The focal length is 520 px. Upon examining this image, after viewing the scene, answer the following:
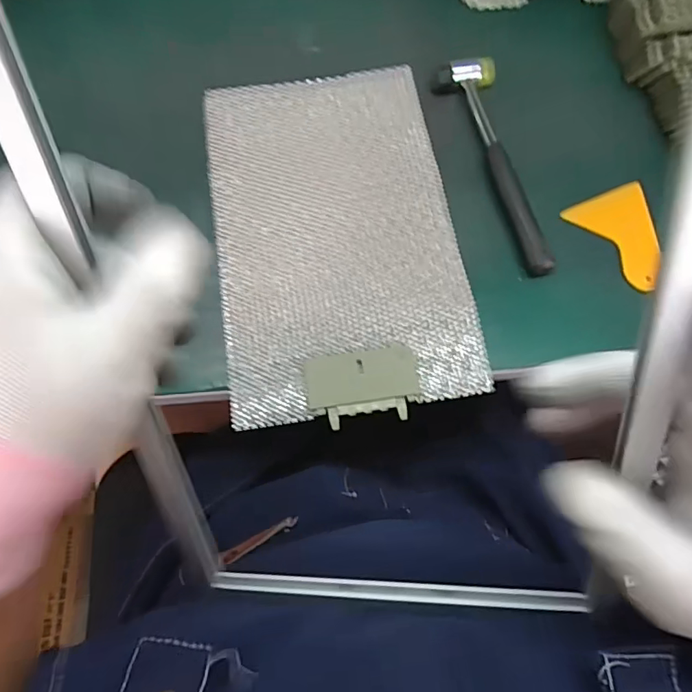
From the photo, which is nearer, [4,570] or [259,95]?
[4,570]

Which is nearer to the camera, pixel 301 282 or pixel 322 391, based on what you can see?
pixel 322 391

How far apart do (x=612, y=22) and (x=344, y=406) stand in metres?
0.506

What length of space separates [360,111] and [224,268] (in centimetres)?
21.1

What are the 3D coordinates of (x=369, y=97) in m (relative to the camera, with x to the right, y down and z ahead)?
(0.023, -0.242, 0.504)

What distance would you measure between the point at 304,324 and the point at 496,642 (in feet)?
0.876

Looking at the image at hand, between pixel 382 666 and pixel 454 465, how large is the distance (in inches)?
10.50

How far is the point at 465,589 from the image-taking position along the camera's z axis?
25.5 centimetres

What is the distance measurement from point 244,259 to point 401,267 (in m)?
0.133

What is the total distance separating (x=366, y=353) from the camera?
1.317 ft

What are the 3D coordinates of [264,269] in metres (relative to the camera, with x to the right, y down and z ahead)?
(-0.069, -0.065, 0.435)

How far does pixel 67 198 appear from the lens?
17.0 cm

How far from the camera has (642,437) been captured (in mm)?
176

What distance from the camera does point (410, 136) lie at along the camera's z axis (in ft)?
1.585

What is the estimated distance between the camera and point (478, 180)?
1.571 feet

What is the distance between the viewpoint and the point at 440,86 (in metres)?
0.513

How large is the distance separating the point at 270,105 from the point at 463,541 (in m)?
0.426

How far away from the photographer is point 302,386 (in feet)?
1.302

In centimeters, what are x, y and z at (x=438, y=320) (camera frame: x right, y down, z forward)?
(7.5, -2.1, 41.9)

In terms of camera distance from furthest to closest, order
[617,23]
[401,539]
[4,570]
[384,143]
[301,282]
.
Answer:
[617,23], [384,143], [301,282], [401,539], [4,570]

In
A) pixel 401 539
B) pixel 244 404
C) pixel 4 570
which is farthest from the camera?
pixel 244 404

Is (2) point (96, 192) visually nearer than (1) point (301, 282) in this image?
Yes

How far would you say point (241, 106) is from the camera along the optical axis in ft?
1.635
